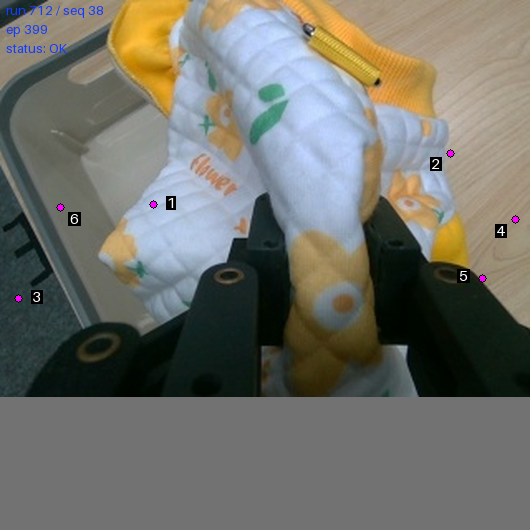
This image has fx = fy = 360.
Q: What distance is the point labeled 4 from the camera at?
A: 11.1 in
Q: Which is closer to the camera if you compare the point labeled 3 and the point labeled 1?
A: the point labeled 1
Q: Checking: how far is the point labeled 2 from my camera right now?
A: 11.9 in
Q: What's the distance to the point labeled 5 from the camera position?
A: 10.8 in
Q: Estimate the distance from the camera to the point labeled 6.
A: 10.3 in
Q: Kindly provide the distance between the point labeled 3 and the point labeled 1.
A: 41.5 in
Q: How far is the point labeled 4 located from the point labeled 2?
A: 3.0 in
